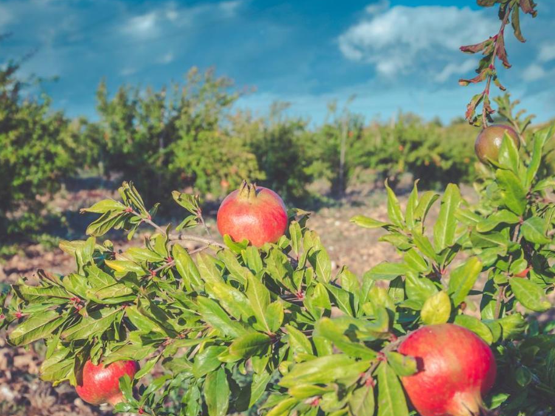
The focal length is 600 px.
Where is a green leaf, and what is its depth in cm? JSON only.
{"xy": [392, 412], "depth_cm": 48.2}
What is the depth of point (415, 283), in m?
0.571
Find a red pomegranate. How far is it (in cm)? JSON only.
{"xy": [448, 371], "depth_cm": 47.9}
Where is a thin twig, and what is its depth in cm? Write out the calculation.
Pixel: (184, 235)
Endpoints: (144, 221), (224, 246)
Size in pixels = √((224 - 144)² + (246 - 221)²) = 84 px
Physical size ≈ 9.8 cm
Distance = focal length · physical size / size in pixels = 600 · 9.8 / 84 = 70.0 cm
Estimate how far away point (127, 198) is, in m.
0.746
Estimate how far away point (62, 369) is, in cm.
69.3
